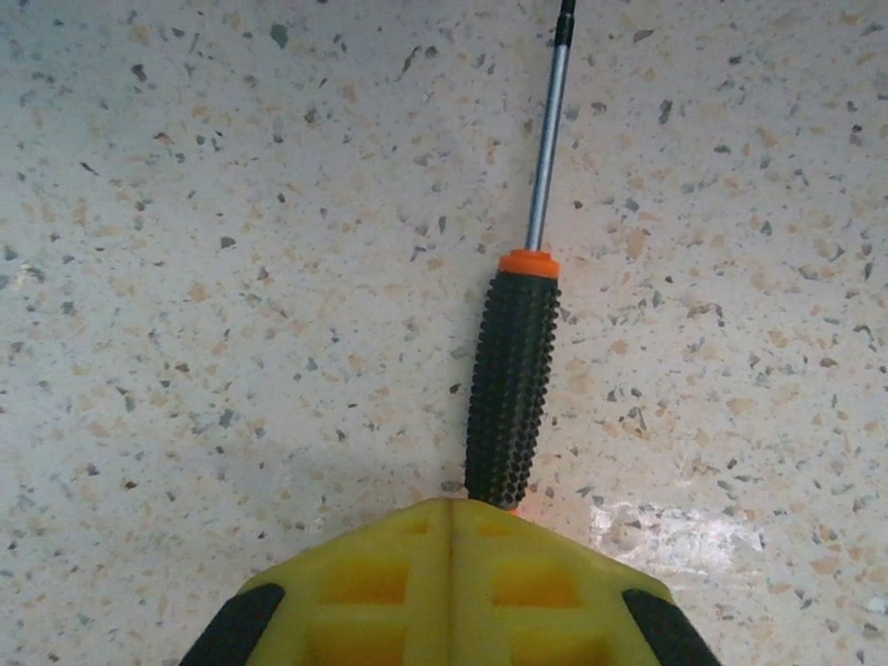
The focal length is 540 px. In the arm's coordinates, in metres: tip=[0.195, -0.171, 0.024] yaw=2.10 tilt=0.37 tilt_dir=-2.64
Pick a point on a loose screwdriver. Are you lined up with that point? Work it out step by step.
Loose screwdriver: at (516, 375)
Spot straight below the gripper: (451, 495)
Error right in the image ≈ 0.012 m
Error up in the image ≈ 0.027 m
Image right, in the arm's axes = (cos(yaw), sin(yaw)) = (cos(2.10), sin(2.10)) = (-0.505, 0.863)
Image up, in the arm's axes = (-sin(yaw), cos(yaw)) = (-0.863, -0.505)
Move = error right × image right + error up × image up = 0.012 × (-0.505, 0.863) + 0.027 × (-0.863, -0.505) = (-0.029, -0.003) m
New position = tip + move = (0.195, -0.171) + (-0.029, -0.003) = (0.166, -0.174) m
Distance to move = √((-0.029)² + (-0.003)²) = 0.029 m
Lined up (within 0.02 m)? 0.029 ≥ 0.02, so no
